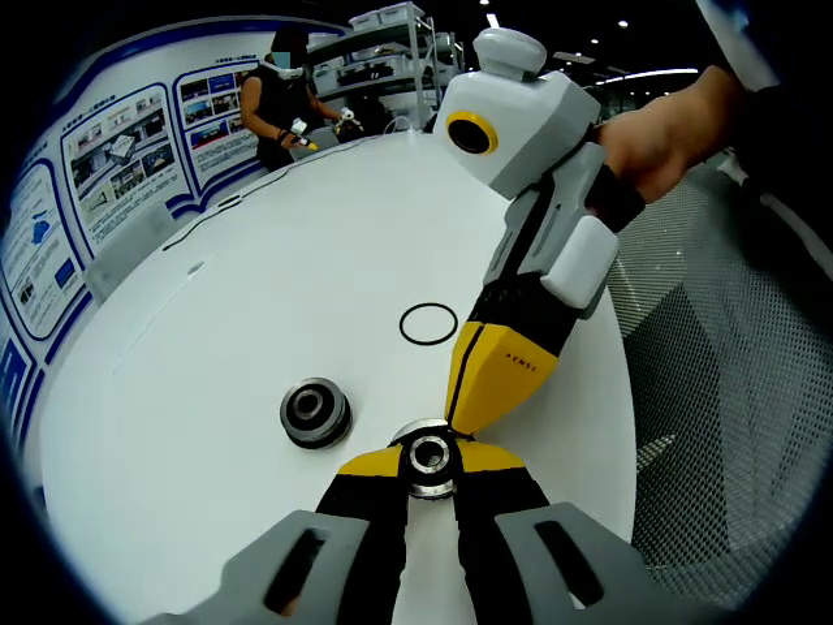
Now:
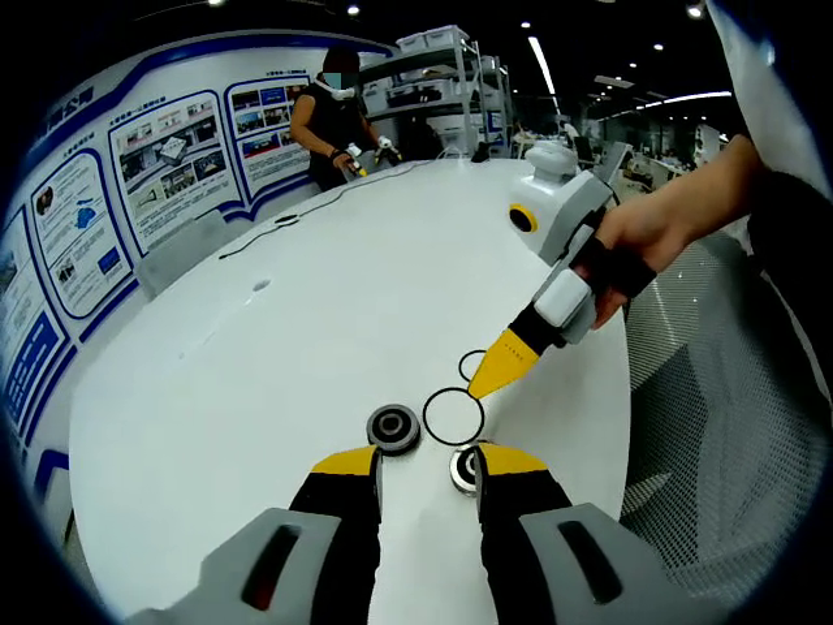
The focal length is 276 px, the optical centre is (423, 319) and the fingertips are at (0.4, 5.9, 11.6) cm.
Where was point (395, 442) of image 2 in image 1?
[314, 428]
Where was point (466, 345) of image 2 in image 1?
[410, 301]
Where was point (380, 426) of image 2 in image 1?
[295, 408]
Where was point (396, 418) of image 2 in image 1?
[315, 396]
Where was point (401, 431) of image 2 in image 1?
[321, 413]
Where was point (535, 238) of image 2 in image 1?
[491, 161]
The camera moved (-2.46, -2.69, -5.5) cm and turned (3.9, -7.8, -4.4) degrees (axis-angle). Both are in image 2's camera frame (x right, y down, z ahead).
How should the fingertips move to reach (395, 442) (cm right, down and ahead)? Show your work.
Match in image 1: (314, 428)
Lens distortion: too large to triangulate
Depth by eye ≈ 19.4 cm
Right of the camera ≈ -2.2 cm
Down from the camera ≈ 9.3 cm
From the fingertips = (right, down, depth) − fingertips = (-2.2, 9.3, 19.4) − (0.4, 5.9, 11.6) = (-2.6, 3.4, 7.8) cm
Between the fingers? no
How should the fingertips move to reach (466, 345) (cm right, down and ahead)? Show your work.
Match in image 1: (410, 301)
Lens distortion: small
Corrected for the turn = (410, 301) rotated by (-3.9, 7.8, 4.4) degrees = (448, 320)
Parallax in y = 320 − 345 = -25 px
Pixels from centre = 320 − 319 = 1 px
Depth = (focal length × move down − pixels from centre × move ahead) ÷ parallax = (276 × (-2.69) − 1 × (-5.5)) ÷ (-25) = (-742.44 − (-5.5)) ÷ (-25) = -736.94 ÷ (-25) = 29.5 cm
Right of the camera = (x − centre x) × depth ÷ focal length = (466 − 423) × 29.5 ÷ 276 = 4.6 cm
Down from the camera = (y − centre y) × depth ÷ focal length = (345 − 319) × 29.5 ÷ 276 = 2.8 cm
From the fingertips = (right, down, depth) − fingertips = (4.6, 2.8, 29.5) − (0.4, 5.9, 11.6) = (4.2, -3.1, 17.9) cm
Between the fingers? no
